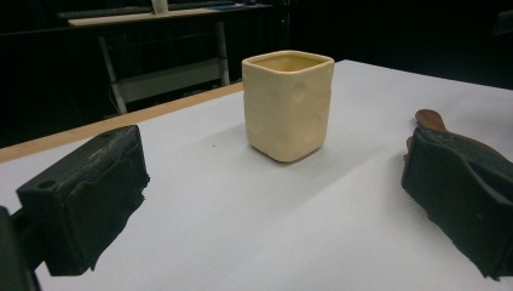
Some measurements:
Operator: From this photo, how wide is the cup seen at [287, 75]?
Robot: around 0.095 meters
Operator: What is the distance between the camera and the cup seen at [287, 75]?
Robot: around 0.249 meters
